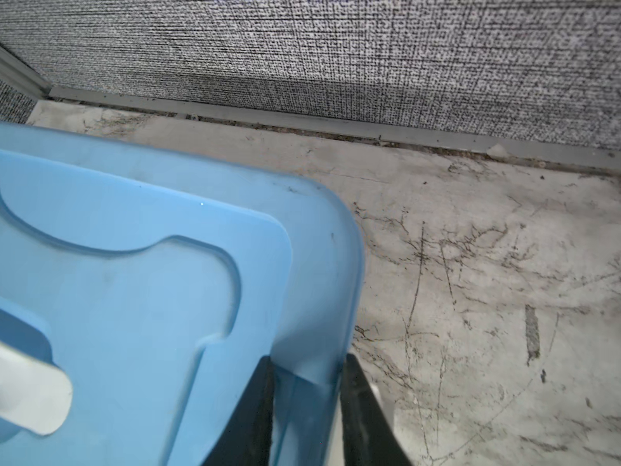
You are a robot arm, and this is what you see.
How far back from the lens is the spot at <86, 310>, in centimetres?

It's 12.4cm away.

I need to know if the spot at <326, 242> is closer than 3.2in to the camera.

No.

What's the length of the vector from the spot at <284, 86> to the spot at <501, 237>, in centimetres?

Roughly 29.2cm in a straight line.

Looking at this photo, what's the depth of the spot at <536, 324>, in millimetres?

Close to 232mm.

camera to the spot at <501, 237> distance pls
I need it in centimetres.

I'd say 25.4cm.

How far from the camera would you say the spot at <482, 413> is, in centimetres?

22.6cm from the camera.

